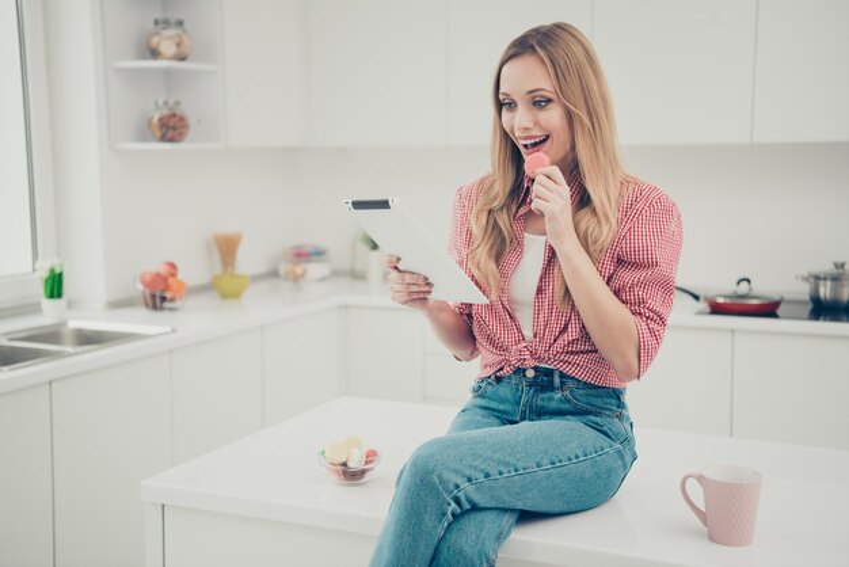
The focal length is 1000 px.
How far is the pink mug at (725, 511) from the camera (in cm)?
139.8
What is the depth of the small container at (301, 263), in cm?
415.2
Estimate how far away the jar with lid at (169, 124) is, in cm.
336.5
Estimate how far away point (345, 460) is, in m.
1.636
